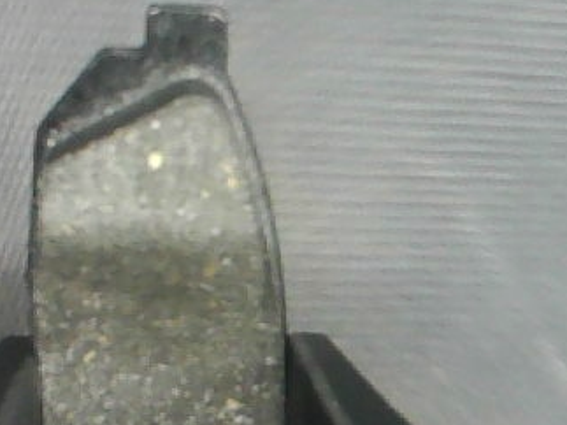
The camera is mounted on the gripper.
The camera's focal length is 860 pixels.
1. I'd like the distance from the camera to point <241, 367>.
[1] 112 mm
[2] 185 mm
1
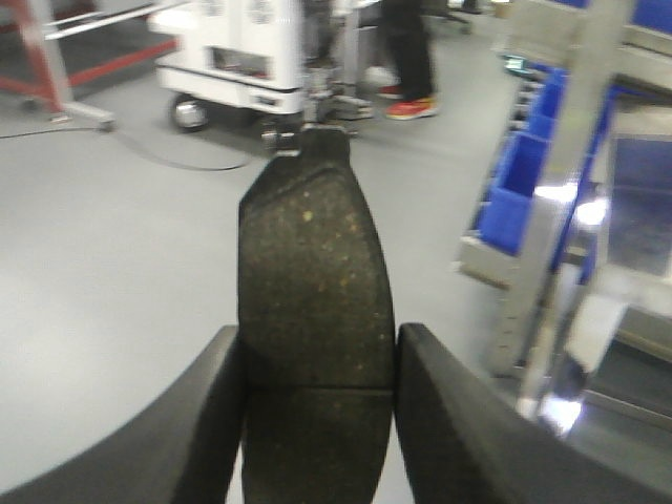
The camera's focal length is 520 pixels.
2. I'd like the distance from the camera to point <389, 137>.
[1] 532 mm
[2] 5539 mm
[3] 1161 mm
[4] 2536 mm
4
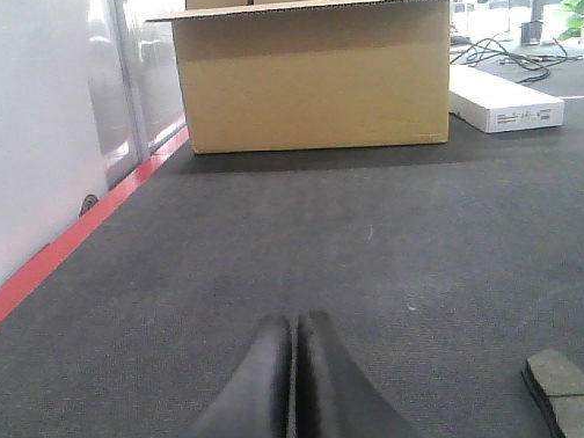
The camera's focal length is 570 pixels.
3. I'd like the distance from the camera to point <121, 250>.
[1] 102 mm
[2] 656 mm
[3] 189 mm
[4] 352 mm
2
